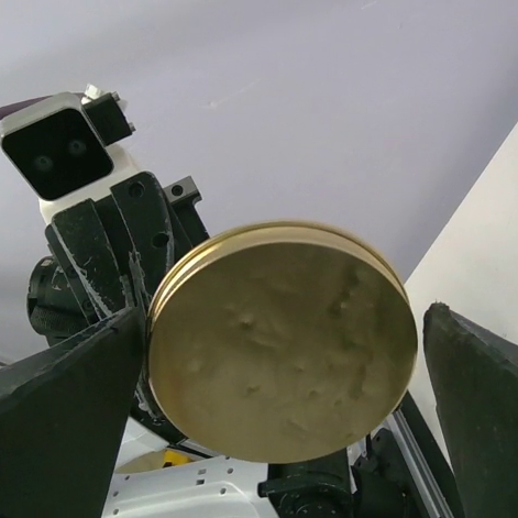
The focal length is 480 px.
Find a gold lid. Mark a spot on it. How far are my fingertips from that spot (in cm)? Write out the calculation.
Where the fingertips would meet: at (284, 315), depth ≈ 14.9 cm
Gold lid: at (282, 353), depth ≈ 13.2 cm
Forward = object depth - fingertip depth = 13.2 - 14.9 = -1.7 cm
Right of the fingertips ≈ 0.0 cm
Down from the fingertips ≈ 0.9 cm
Distance = √(forward² + right² + down²) = √((-1.7)² + 0.0² + 0.9²) = 1.9 cm
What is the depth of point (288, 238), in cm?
12.4
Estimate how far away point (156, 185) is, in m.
0.230
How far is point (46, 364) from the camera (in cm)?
9.6
